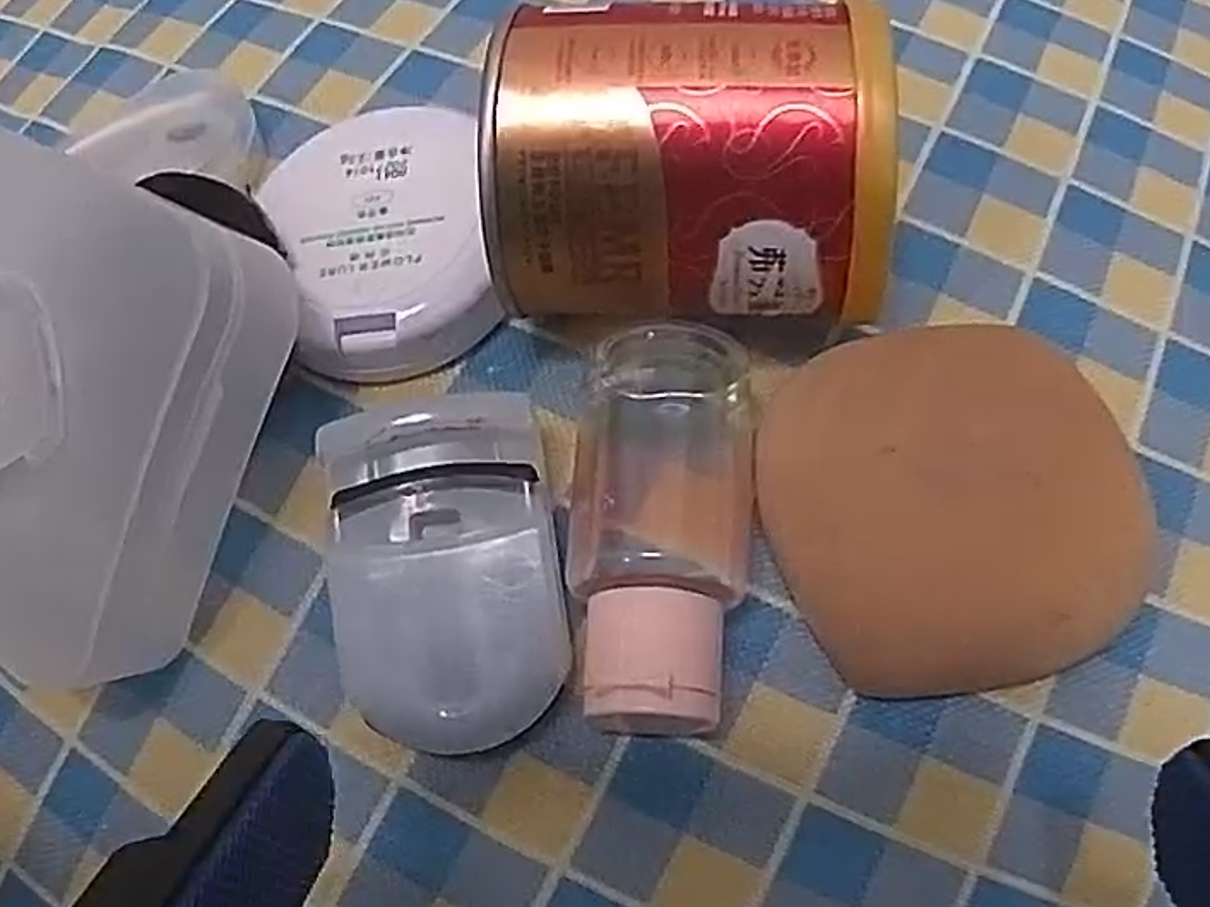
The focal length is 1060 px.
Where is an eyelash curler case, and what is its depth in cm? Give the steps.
Pixel: (442, 587)
Opposite edges: (417, 402), (469, 755)
Apparent size = √((469 − 417)² + (755 − 402)²) = 357 px
Real size ≈ 5.5 cm
Depth = focal length × real size / apparent size = 1060 × 5.5 / 357 = 16.3 cm
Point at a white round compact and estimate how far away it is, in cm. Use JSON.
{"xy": [385, 262], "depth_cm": 17.5}
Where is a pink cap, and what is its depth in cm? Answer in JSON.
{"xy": [656, 661], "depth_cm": 14.3}
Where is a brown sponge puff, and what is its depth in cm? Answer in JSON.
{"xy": [959, 531], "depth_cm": 15.7}
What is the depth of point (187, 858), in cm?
7.7
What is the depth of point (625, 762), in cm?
15.6
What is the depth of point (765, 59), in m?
0.148
